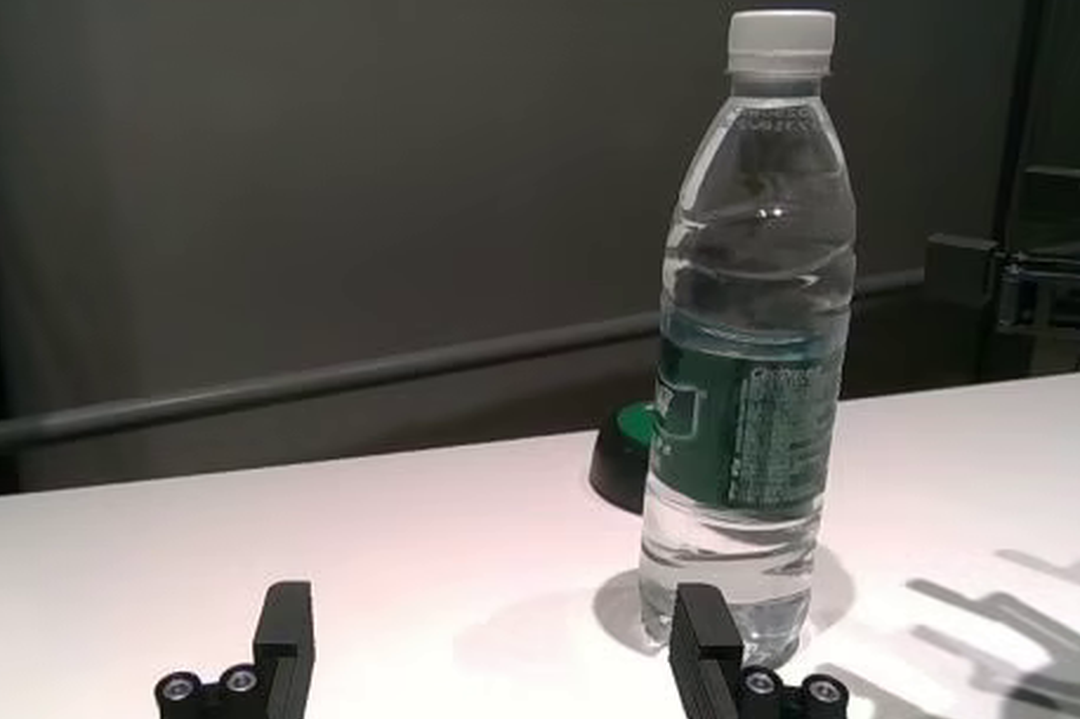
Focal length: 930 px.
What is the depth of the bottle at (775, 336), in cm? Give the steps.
True span ≈ 5.6 cm
Edges: (661, 327), (844, 342)
Span in pixels = √((844 − 661)² + (342 − 327)²) = 184 px
Depth = focal length × true span ÷ span in pixels = 930 × 5.6 ÷ 184 = 28.3 cm
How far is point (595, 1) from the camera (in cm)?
94.2
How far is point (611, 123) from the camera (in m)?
0.99
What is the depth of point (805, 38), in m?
0.27
